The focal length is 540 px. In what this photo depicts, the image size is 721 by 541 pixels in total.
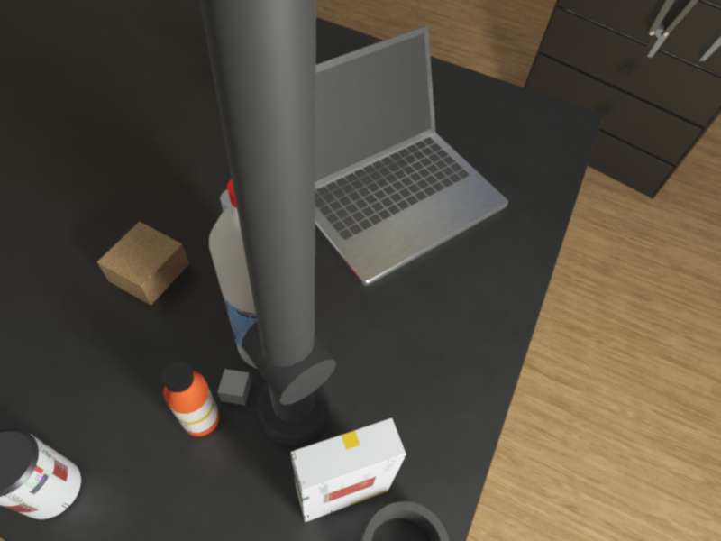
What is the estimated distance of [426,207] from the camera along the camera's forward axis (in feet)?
2.887

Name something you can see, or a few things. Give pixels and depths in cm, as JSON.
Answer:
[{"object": "bottle", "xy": [189, 398], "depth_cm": 57.8}, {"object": "box", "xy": [144, 262], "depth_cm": 73.8}, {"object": "can", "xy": [35, 476], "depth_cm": 52.5}]

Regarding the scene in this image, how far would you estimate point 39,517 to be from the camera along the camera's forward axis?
58.8 cm

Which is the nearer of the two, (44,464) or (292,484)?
(44,464)

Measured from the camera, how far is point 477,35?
225.5cm

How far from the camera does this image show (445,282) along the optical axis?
815 millimetres

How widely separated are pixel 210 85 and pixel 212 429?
0.672 m

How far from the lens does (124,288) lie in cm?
76.4

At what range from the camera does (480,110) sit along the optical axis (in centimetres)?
104.5

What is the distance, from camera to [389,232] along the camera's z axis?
84.7 centimetres

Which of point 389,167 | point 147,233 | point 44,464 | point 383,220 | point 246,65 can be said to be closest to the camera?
point 246,65

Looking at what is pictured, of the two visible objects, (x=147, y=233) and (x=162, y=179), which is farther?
(x=162, y=179)

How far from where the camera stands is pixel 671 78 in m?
1.501

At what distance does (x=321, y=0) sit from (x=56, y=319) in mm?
2027

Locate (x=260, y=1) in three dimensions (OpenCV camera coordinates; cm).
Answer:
(-4.0, -10.8, 21.4)

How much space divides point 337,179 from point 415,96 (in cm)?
20.1

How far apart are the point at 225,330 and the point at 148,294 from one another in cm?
11.7

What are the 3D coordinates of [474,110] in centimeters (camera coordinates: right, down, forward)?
(22.2, -31.2, 104.3)
